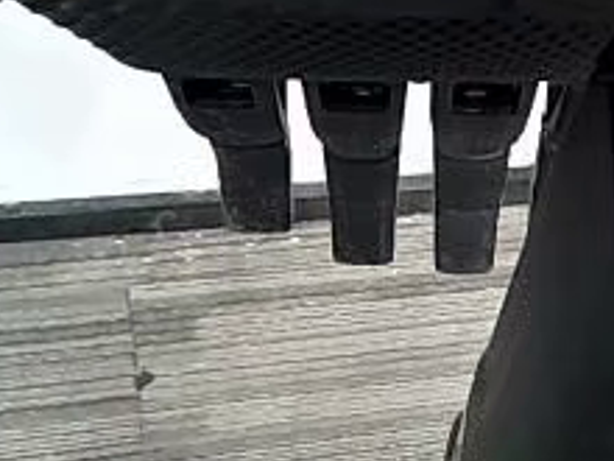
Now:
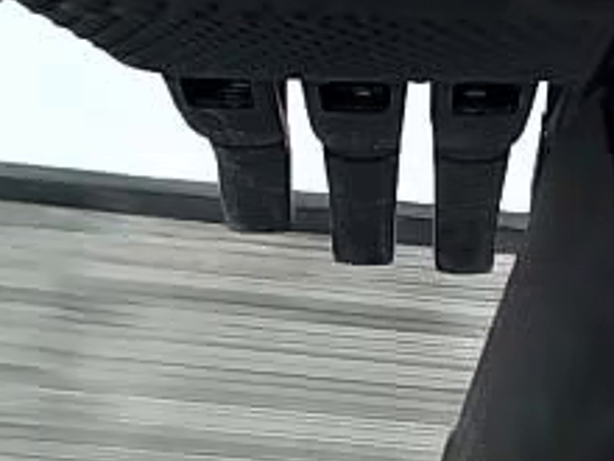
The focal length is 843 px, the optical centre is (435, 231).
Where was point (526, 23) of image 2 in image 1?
on the gripper
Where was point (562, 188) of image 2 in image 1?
on the gripper
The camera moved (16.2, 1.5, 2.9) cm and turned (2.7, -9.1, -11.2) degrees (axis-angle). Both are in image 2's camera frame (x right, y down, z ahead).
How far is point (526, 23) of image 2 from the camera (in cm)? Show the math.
Same point in image 1: it moves with the camera, so can't triangulate
Depth ≈ 7.1 cm
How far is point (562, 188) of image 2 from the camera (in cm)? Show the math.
Same point in image 1: it moves with the camera, so can't triangulate
Depth ≈ 6.6 cm
